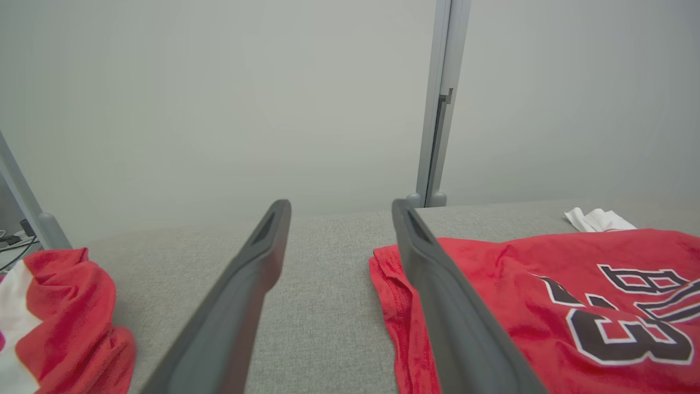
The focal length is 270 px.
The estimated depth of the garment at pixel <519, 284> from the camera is 22.0 cm.
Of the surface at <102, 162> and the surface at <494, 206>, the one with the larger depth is the surface at <102, 162>.
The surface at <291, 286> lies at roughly 26.6 cm from the camera.
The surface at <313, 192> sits 68.9 cm from the camera.
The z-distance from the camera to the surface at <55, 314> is 18.2 cm.
